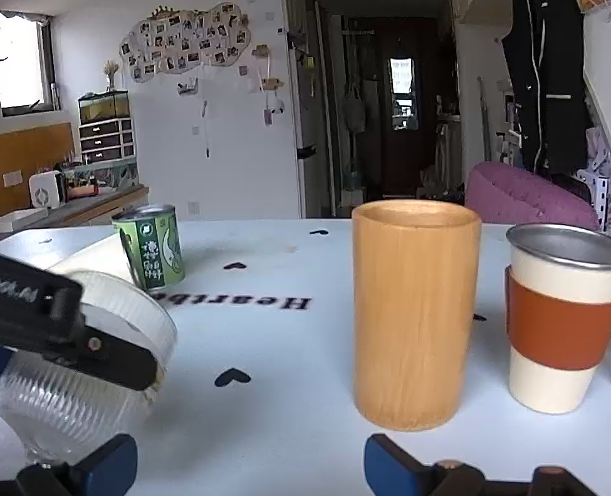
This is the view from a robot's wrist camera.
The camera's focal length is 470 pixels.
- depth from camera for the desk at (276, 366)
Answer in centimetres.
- 32.7 cm
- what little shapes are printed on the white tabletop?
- The tabletop has small black hearts printed on it.
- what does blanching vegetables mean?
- Boiling briefly, then chilling in ice water
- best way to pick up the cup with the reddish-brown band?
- Grip it around the band with light pressure and keep it upright in case there's liquid inside.
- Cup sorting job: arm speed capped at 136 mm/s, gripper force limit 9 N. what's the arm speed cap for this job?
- The arm speed is capped at 136 mm/s.
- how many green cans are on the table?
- There is one green can on the table.
